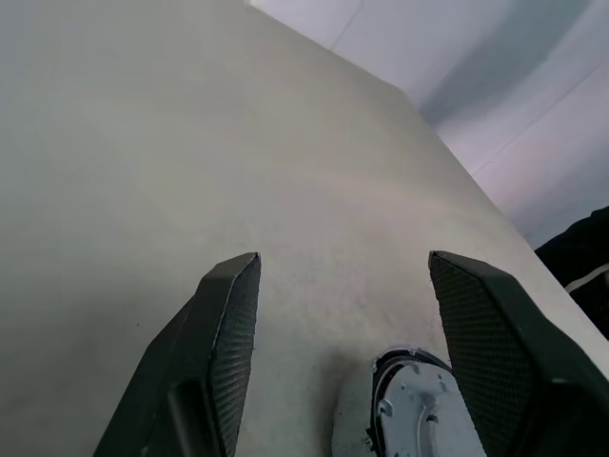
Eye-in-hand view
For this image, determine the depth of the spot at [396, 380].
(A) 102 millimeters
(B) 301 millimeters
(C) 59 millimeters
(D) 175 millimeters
(D) 175 millimeters
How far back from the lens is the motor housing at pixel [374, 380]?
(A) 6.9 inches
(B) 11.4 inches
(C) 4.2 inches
(A) 6.9 inches
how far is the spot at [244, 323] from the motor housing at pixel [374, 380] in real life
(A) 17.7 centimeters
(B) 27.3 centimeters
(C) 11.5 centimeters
(C) 11.5 centimeters
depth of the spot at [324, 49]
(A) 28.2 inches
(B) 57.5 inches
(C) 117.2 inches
(A) 28.2 inches
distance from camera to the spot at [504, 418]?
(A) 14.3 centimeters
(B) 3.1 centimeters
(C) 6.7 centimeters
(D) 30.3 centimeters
(C) 6.7 centimeters
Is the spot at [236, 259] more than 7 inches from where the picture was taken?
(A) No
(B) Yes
(A) No
